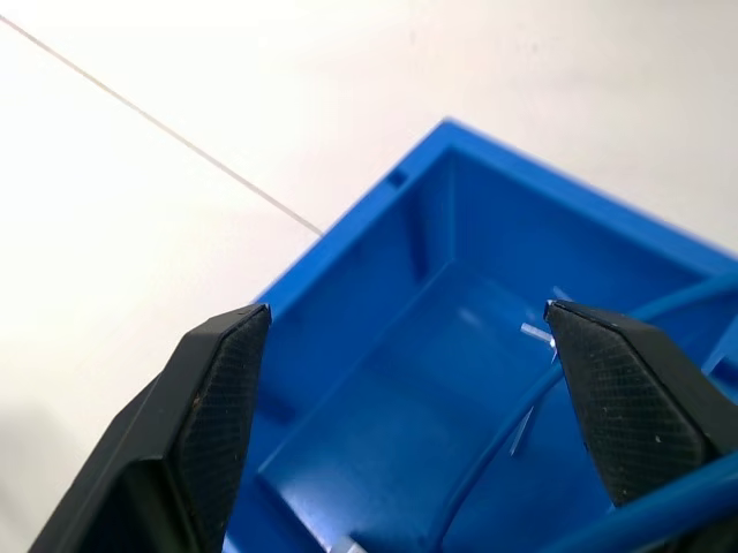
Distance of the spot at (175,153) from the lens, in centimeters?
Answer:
31.5 cm.
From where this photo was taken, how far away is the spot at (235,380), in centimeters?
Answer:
8.0 cm.
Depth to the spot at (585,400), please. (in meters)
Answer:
0.088 m.
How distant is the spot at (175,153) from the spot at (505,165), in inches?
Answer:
9.5 in.
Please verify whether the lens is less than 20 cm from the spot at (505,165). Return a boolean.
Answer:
True
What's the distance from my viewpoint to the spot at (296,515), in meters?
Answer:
0.188 m.
